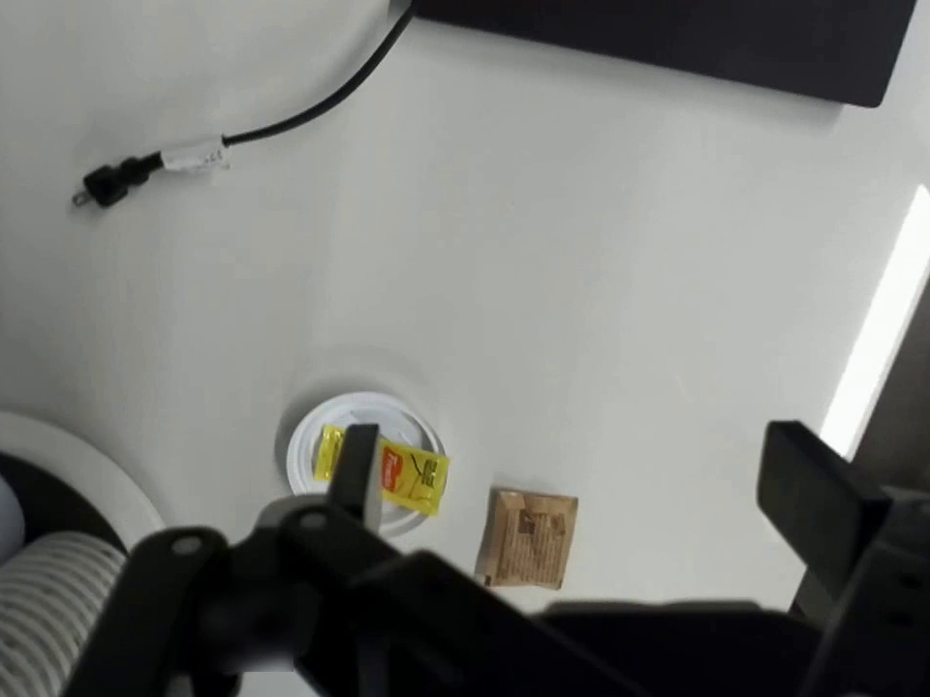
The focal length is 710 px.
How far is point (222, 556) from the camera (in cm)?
10.3
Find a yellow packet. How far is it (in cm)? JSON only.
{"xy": [419, 475], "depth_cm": 39.9}
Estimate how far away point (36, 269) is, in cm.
39.9
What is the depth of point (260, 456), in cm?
41.7
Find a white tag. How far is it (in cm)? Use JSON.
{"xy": [192, 154], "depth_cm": 37.6}
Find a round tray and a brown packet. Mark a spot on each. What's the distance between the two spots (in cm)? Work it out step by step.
Round tray: pixel (84, 470), depth ≈ 41.9 cm
Brown packet: pixel (534, 539), depth ≈ 41.4 cm
Gap across the image ≈ 26.7 cm
Depth gap = 41.9 − 41.4 = 0.5 cm
Total distance = √(gap across the image² + depth gap²) = √(26.7² + 0.5²) = 26.7 cm
